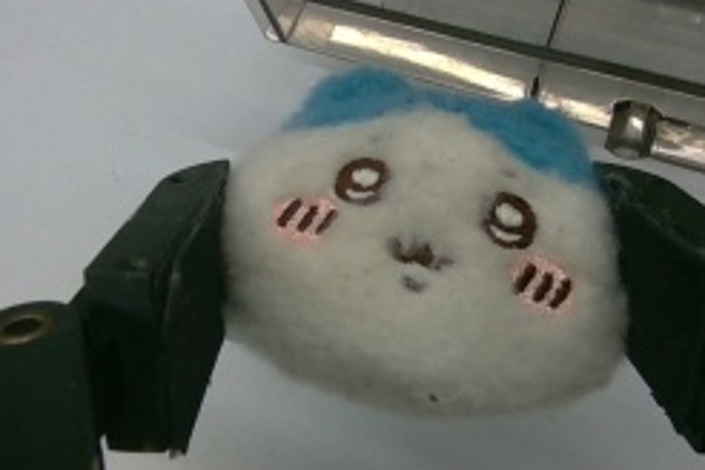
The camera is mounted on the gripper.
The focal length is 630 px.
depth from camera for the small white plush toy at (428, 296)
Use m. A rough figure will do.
approximately 0.07 metres
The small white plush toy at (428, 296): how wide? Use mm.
approximately 49 millimetres
